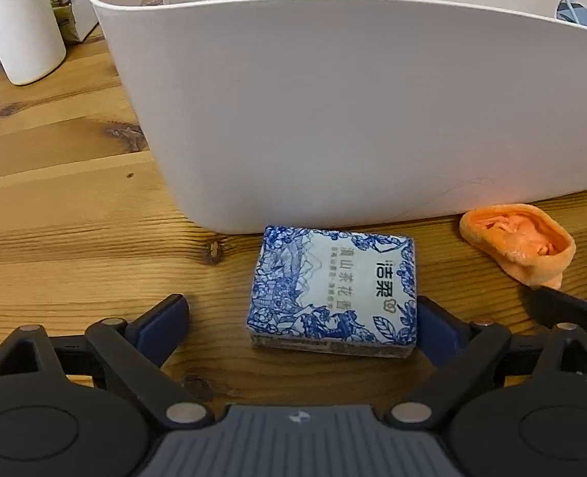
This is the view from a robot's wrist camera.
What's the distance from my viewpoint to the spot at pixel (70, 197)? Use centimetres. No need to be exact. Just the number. 19
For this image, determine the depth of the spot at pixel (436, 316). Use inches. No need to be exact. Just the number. 5
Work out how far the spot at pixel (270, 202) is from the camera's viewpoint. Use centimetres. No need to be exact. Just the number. 14
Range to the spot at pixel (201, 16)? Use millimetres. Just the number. 74
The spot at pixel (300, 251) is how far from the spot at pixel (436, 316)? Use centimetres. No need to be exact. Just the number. 6
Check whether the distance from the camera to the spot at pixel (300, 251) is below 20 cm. yes
